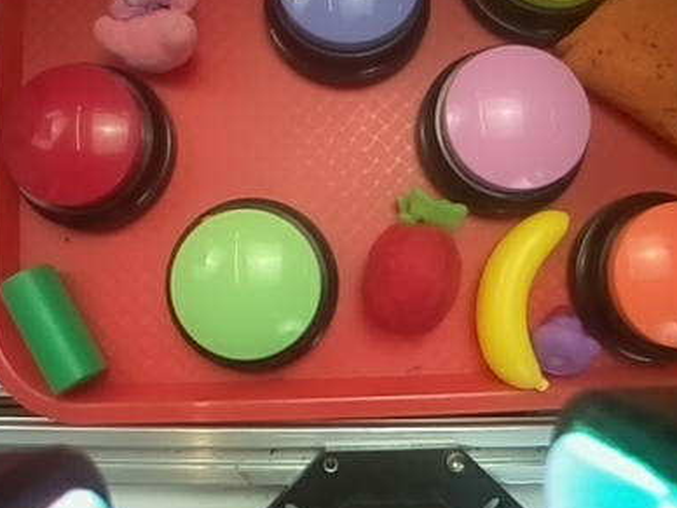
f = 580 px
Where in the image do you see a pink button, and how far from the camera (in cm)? (513, 119), 28.4 centimetres
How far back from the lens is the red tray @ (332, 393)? Looks like 28.9 centimetres.
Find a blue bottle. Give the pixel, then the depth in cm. I don't see any blue bottle in this image.
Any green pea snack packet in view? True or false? false
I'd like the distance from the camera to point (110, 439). Somewhere near 28.8 centimetres.
